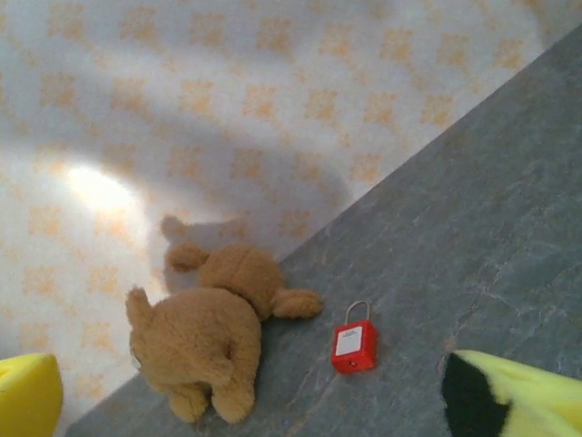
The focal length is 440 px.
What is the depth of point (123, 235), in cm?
67.0
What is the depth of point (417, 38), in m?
0.662
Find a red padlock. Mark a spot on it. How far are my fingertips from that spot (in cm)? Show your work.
Where the fingertips would meet: at (246, 375), depth ~ 9.4 cm
Red padlock: at (356, 339), depth ~ 43.5 cm
Ahead = object depth - fingertip depth = 43.5 - 9.4 = 34.1 cm
Right of the fingertips ~ 11.3 cm
Down from the fingertips ~ 9.1 cm
Total distance = sqrt(ahead**2 + right**2 + down**2) = sqrt(34.1**2 + 11.3**2 + 9.1**2) = 37.1 cm
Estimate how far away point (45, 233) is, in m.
0.652
